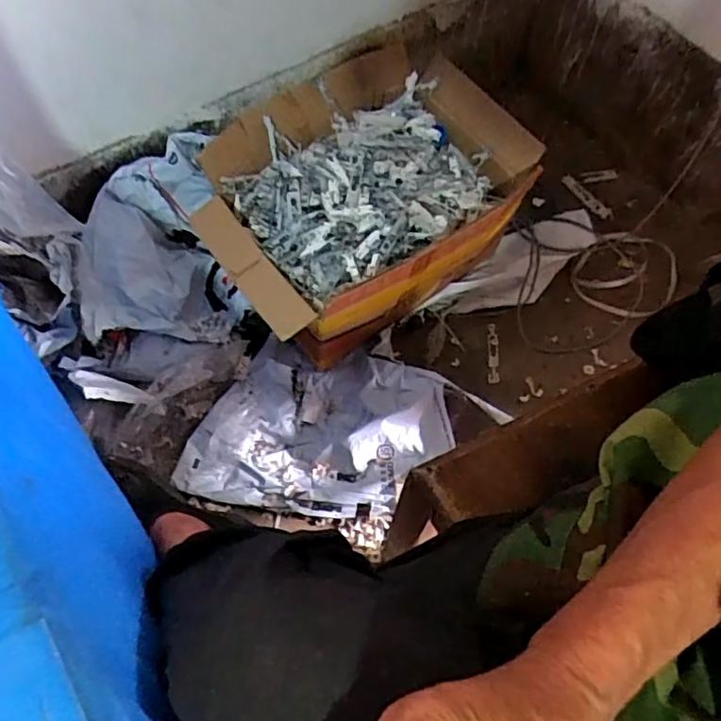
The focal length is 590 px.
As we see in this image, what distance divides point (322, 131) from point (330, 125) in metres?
0.018

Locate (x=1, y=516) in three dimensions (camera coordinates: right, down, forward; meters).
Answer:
(-0.188, 0.082, 0.311)

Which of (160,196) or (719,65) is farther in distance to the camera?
(719,65)

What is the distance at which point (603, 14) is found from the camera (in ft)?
3.789

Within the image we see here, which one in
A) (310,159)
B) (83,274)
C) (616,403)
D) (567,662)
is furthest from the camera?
(310,159)

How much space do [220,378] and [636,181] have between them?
93.3 centimetres

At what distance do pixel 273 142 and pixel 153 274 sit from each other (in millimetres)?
284

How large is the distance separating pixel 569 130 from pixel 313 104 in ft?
1.938

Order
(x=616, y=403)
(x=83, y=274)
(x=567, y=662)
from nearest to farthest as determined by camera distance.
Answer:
(x=567, y=662)
(x=616, y=403)
(x=83, y=274)

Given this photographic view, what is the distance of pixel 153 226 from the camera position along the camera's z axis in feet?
3.108

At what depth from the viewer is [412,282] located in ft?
3.048

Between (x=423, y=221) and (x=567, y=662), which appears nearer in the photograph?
(x=567, y=662)

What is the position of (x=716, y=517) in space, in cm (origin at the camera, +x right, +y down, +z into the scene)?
(17.8, 7.9, 29.7)

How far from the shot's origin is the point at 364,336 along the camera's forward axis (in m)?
1.035

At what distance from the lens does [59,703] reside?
26.9 cm

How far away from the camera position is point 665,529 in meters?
0.307

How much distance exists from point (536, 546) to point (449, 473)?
0.513 feet

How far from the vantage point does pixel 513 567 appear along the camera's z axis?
38.8cm

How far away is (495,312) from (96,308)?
683 mm

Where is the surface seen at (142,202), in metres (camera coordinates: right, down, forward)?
(-0.338, -0.245, 0.921)

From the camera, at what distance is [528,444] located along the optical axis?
22.19 inches

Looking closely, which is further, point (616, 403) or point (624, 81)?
point (624, 81)

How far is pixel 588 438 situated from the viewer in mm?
564
